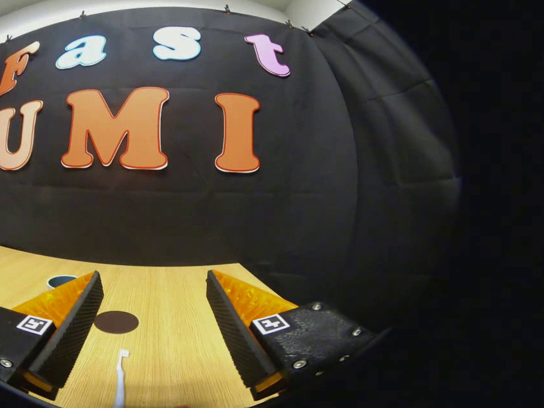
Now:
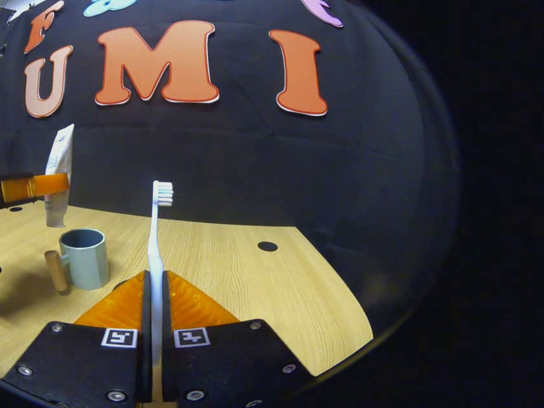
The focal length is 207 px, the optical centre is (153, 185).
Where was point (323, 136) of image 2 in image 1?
[256, 188]
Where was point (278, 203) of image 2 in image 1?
[220, 246]
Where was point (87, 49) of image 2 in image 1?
[56, 107]
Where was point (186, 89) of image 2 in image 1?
[140, 158]
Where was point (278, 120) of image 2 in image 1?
[216, 179]
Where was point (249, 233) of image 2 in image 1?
[198, 272]
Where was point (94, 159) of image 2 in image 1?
[59, 214]
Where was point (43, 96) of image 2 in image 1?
[11, 149]
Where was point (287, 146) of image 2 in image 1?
[225, 200]
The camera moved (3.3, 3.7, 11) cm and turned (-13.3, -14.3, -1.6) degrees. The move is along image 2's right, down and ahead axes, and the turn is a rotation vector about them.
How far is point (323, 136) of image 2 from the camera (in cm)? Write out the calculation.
Same point in image 1: (256, 188)
Lens distortion: too large to triangulate
Estimated depth ≈ 38.9 cm
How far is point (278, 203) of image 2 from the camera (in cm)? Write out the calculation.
Same point in image 1: (220, 246)
Lens distortion: too large to triangulate
Estimated depth ≈ 49.8 cm
